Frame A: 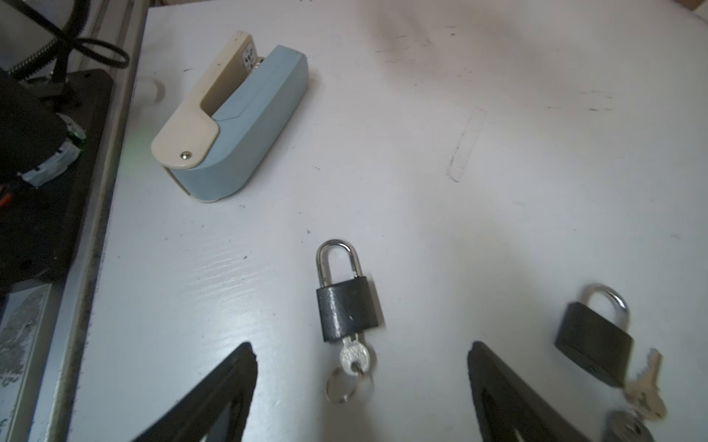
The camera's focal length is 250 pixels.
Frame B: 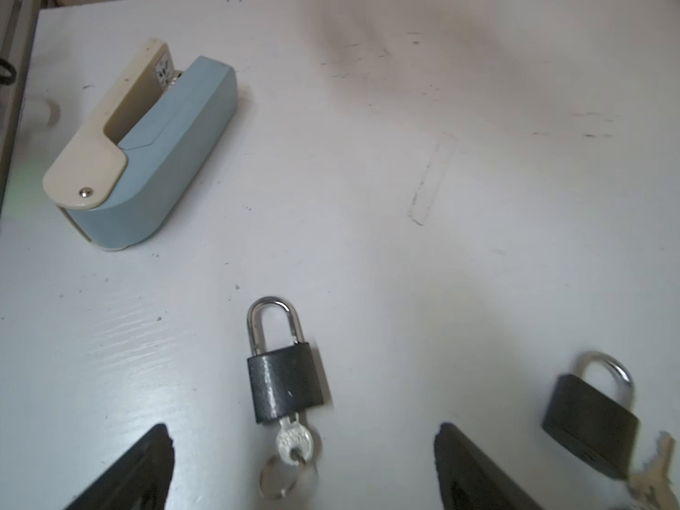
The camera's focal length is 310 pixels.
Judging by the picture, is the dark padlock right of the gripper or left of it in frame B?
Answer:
right
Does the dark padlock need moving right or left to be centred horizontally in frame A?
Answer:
left
